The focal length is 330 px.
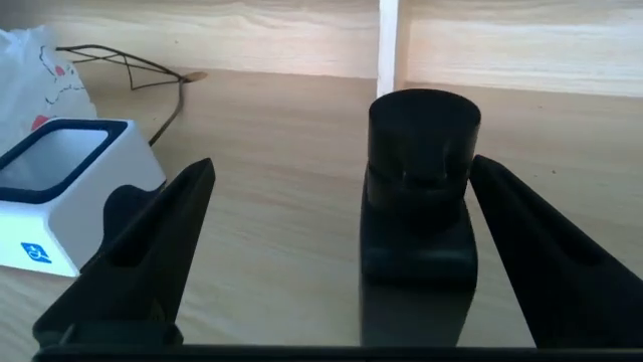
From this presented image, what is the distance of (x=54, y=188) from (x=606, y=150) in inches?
17.77

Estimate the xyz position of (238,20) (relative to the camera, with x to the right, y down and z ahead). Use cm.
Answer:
(-12.1, -24.1, 50.1)

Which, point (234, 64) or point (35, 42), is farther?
point (234, 64)

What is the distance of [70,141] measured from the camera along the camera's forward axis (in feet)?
0.906

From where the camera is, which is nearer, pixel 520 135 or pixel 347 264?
pixel 347 264

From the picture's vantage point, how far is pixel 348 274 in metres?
0.226

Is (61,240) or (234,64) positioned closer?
(61,240)

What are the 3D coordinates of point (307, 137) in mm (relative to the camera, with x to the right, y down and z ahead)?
(-11, -46, 367)

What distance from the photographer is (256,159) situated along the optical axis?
1.123ft

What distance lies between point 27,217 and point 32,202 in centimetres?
1.2

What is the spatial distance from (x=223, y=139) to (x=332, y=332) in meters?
0.261

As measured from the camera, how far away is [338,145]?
0.349 metres

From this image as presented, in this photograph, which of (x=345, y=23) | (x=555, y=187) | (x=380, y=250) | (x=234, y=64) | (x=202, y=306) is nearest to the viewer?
(x=380, y=250)

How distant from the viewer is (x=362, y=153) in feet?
1.099

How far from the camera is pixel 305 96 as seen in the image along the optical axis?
1.478 ft

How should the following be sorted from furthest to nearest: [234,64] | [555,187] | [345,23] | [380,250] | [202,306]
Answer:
1. [234,64]
2. [345,23]
3. [555,187]
4. [202,306]
5. [380,250]

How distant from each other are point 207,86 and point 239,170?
0.811 feet

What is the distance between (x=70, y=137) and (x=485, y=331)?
13.37 inches

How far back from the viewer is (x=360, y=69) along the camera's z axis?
47.1cm

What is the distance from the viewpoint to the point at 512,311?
19.5cm

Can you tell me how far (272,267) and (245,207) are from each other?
2.80 inches

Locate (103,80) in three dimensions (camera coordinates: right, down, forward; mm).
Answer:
(-378, -173, 581)

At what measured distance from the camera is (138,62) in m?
0.618
